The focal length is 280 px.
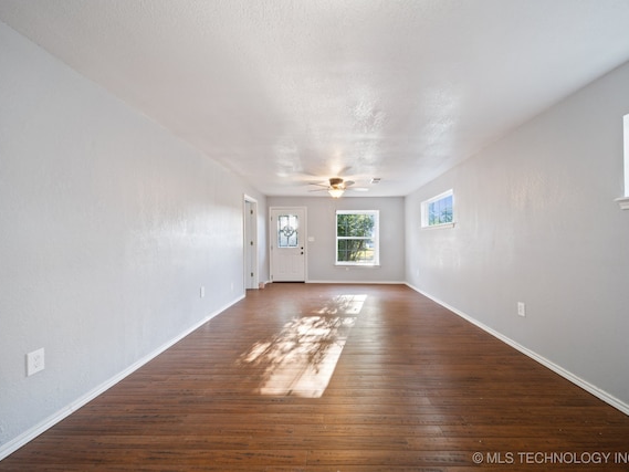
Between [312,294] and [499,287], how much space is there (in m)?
3.46

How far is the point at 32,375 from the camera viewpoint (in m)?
1.63

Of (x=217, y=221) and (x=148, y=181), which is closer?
(x=148, y=181)

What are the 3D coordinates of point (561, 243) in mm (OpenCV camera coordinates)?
(2015, 64, 2282)

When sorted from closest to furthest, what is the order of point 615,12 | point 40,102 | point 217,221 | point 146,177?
1. point 615,12
2. point 40,102
3. point 146,177
4. point 217,221

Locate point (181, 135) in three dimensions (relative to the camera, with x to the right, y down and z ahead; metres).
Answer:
(-1.42, -1.08, 3.08)

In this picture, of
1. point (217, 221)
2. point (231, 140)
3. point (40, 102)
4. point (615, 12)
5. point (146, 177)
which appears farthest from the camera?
point (217, 221)

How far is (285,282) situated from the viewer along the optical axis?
7.32 metres

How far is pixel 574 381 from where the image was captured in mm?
2130

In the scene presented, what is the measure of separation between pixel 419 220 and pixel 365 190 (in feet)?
4.39

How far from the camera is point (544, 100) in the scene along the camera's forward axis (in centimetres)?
223

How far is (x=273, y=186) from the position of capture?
5.88 m

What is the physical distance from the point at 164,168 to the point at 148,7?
5.74 ft

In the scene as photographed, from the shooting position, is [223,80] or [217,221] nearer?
[223,80]

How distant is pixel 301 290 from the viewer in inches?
249

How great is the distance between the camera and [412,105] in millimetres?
2326

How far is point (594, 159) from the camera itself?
6.50 feet

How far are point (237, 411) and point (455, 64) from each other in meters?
2.64

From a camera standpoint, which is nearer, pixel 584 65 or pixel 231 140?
pixel 584 65

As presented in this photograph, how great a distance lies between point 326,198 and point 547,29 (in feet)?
19.0

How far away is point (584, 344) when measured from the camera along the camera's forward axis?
2067mm

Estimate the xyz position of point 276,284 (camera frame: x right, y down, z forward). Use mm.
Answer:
(-932, 1214, 7096)

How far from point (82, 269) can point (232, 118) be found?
167 centimetres
